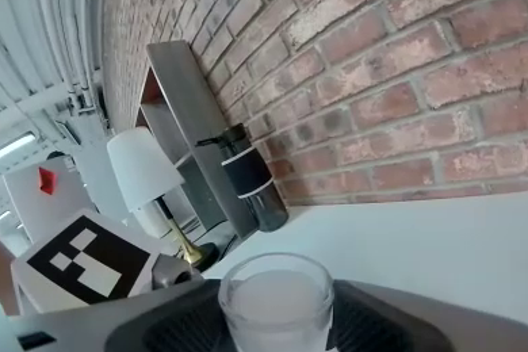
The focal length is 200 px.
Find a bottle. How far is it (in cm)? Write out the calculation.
Position in the image: (244, 164)
Endpoints: (234, 187), (265, 164)
Size in the image = √((265 - 234)² + (187 - 164)²) = 39 px
Actual size ≈ 8.6 cm
Depth = focal length × actual size / size in the image = 200 × 8.6 / 39 = 44.1 cm
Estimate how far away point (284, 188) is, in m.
0.547
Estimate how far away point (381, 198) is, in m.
0.360
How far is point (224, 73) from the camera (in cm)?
49.0
